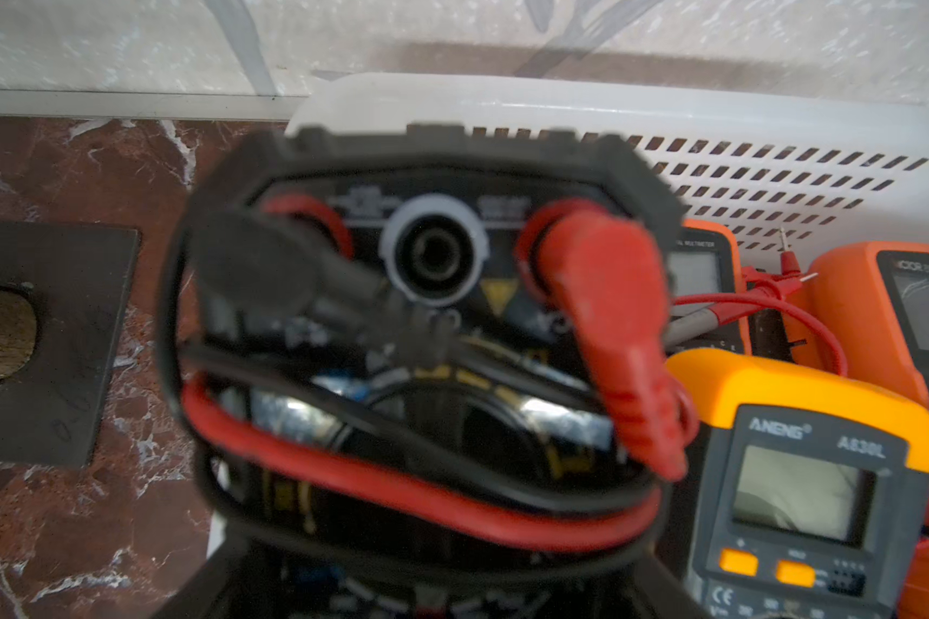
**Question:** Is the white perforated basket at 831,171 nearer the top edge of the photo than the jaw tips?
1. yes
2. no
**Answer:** 1. yes

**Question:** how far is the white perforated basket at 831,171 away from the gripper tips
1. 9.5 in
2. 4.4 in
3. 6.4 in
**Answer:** 1. 9.5 in

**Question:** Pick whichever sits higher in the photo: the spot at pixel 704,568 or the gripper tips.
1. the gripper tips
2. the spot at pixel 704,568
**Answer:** 1. the gripper tips

